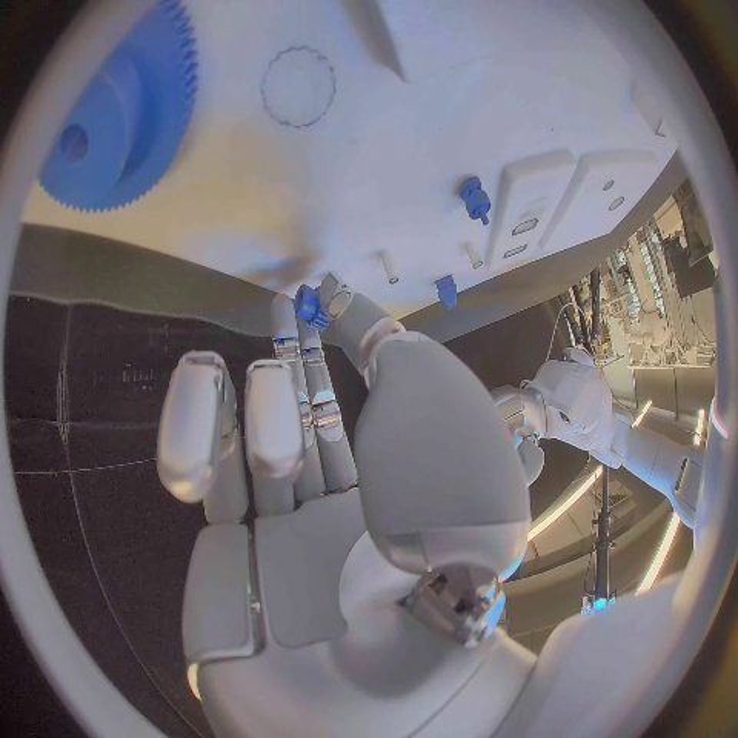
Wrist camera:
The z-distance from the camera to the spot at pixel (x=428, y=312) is 31 centimeters.
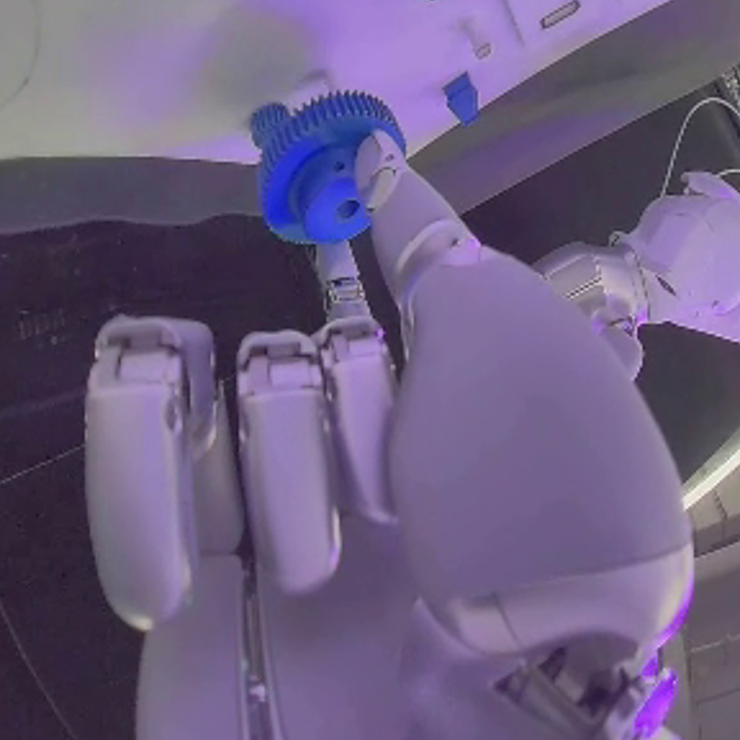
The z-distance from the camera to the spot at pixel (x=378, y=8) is 12 centimeters.
